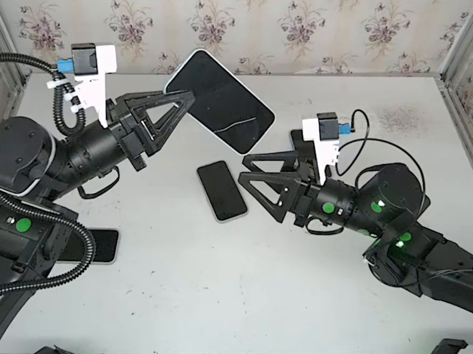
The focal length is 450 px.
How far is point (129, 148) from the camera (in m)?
0.492
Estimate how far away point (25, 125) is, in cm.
44.4
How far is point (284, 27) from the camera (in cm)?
119.8
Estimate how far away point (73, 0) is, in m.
1.131
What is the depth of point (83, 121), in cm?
51.2
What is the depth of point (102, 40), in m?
1.204
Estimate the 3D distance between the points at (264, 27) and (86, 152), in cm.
79.3
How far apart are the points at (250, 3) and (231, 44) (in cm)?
12.8
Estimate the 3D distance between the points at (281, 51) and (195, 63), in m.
0.738
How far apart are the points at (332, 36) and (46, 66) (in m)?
0.889
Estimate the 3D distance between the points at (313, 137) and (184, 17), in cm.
68.0
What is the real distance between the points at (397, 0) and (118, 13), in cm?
70.6
